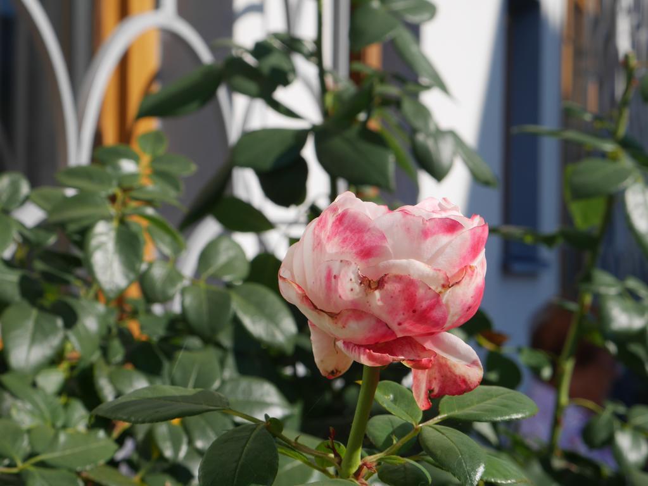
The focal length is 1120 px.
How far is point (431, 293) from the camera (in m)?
0.348
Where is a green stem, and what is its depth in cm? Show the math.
Position in the image: (591, 263)
Edge pixels: (552, 451), (633, 56)
Apparent span = √((633 − 552)² + (451 − 56)²) = 403 px
Physical span ≈ 29.7 cm
Distance = focal length × physical span / apparent span = 1120 × 29.7 / 403 = 82.5 cm
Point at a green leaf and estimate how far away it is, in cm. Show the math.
Position in the image: (162, 404)
Edge pixels: (92, 412), (227, 399)
Apparent span = √((227 − 92)² + (412 − 399)²) = 136 px
Physical span ≈ 4.8 cm
Distance = focal length × physical span / apparent span = 1120 × 4.8 / 136 = 39.5 cm
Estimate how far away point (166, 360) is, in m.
0.612
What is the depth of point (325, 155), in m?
0.653
